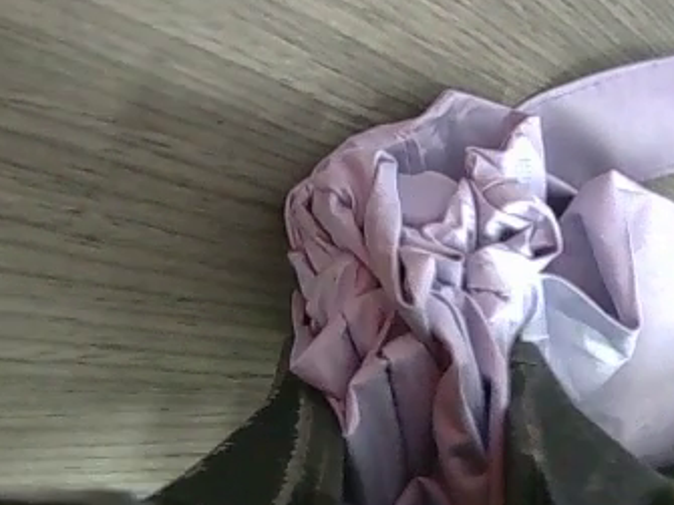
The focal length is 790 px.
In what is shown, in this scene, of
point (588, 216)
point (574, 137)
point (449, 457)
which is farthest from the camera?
point (574, 137)

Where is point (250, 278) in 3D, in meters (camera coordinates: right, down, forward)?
(-0.015, 0.005, 0.146)

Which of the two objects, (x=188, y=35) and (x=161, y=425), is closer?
(x=188, y=35)

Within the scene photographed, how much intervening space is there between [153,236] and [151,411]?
0.109ft

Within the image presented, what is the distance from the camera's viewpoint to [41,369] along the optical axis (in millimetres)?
128

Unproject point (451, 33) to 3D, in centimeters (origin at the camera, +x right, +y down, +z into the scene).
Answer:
(2.2, -4.3, 15.2)

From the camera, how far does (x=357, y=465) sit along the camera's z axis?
11.6cm

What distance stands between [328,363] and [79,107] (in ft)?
0.17

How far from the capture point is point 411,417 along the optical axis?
117 mm

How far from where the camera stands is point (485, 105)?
15.4cm

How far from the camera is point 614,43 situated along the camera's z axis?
18.6 centimetres

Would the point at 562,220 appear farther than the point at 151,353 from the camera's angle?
Yes

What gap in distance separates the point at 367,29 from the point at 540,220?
4.6 centimetres

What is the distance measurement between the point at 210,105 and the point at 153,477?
69mm

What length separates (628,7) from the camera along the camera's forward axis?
0.18 m

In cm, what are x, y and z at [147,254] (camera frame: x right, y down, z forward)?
(-3.0, 0.0, 13.2)

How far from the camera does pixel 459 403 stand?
113 millimetres

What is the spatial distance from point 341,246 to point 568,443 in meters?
0.05

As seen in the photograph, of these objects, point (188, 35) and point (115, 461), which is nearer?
point (188, 35)

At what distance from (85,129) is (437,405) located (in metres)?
0.06

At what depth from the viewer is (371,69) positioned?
144mm

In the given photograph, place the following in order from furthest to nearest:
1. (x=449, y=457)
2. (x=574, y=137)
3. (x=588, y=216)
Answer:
(x=574, y=137), (x=588, y=216), (x=449, y=457)

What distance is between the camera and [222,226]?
0.14m
